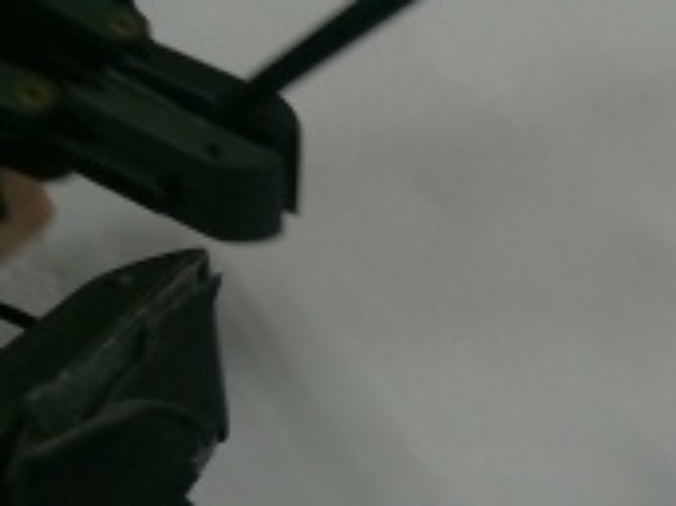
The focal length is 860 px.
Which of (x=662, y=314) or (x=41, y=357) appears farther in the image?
(x=662, y=314)

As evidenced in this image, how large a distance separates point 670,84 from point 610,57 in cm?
2.7

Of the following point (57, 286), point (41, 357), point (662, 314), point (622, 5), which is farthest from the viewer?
point (57, 286)

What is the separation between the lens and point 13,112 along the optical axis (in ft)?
0.57

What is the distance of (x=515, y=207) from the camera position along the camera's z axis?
0.26 meters

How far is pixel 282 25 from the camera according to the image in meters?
0.38

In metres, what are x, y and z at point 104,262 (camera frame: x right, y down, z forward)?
(-0.083, 0.003, 0.341)

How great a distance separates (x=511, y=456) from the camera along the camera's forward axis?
213mm

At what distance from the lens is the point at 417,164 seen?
11.44 inches

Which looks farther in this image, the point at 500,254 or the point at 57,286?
the point at 57,286

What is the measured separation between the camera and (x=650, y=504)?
0.19 m

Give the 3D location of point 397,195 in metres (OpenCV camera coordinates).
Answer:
(0.020, -0.019, 0.287)

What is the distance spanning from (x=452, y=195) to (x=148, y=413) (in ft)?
0.67

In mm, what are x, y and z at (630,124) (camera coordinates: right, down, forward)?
(90, -40, 255)

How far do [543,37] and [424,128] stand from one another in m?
0.05

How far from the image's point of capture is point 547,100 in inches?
10.94

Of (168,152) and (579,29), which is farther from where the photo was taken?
(579,29)

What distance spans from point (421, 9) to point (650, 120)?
0.398ft

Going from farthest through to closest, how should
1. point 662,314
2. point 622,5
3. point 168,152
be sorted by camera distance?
point 622,5
point 662,314
point 168,152

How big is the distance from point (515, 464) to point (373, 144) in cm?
13.6

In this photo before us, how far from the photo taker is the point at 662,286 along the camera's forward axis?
0.716 feet

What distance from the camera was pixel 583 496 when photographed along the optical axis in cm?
19.8

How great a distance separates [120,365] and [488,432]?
15.7cm
